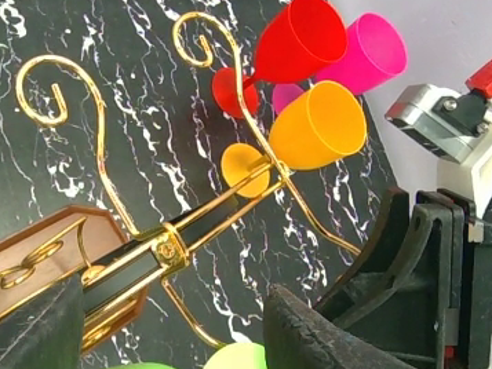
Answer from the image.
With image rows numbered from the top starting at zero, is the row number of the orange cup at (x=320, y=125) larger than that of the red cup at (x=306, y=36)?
yes
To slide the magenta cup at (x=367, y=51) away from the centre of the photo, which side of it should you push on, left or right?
left
